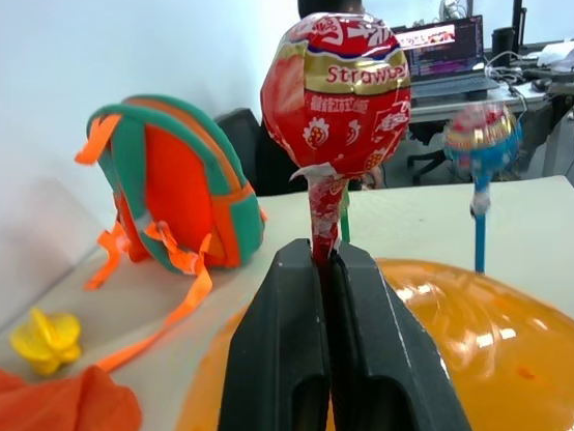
How far from the camera would you say the spot at 160,329 is?
A: 30.9 cm
B: 45.6 cm
Answer:
B
Less than 5 cm from the camera: is that where the spot at 344,427 is?
A: Yes
B: No
Answer:
B
What depth does the camera see the spot at 169,324 at?
A: 46.5 cm
B: 23.9 cm
C: 90.2 cm
Answer:
A
Estimate how far from the lens the spot at 304,274 is.
A: 24.4 cm
B: 14.0 cm
C: 8.0 cm
D: 4.6 cm
Answer:
C
